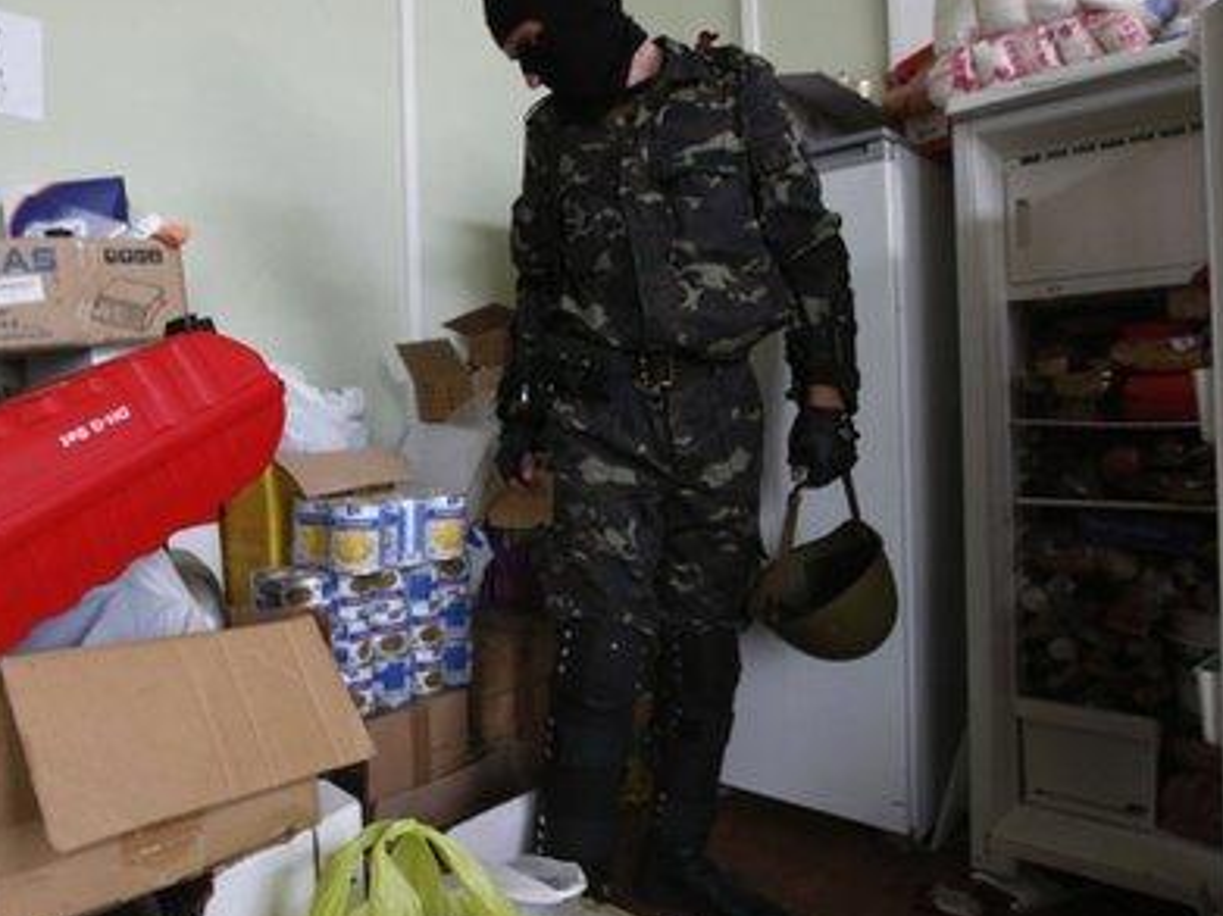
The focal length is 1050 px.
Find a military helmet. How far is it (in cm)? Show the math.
Location: (830, 589)
Edge pixels: (833, 661), (842, 479)
Size in pixels = sqrt((842 - 833)^2 + (661 - 479)^2) = 182 px
True size: about 32.9 cm
Depth = focal length * true size / size in pixels = 1050 * 32.9 / 182 = 189.8 cm
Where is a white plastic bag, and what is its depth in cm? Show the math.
Location: (132, 608)
Edge pixels: (20, 642), (214, 589)
Size in pixels = sqrt((214 - 20)^2 + (642 - 589)^2) = 201 px
True size: about 26.7 cm
Depth = focal length * true size / size in pixels = 1050 * 26.7 / 201 = 139.5 cm
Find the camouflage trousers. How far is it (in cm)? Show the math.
Location: (645, 595)
Edge pixels: (602, 870), (683, 370)
Size in pixels = sqrt((683 - 602)^2 + (870 - 370)^2) = 507 px
True size: about 85.4 cm
Depth = focal length * true size / size in pixels = 1050 * 85.4 / 507 = 176.9 cm
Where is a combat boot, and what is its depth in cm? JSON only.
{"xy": [711, 895], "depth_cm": 174.7}
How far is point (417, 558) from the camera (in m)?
1.804
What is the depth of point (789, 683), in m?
2.127
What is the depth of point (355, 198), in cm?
245.2
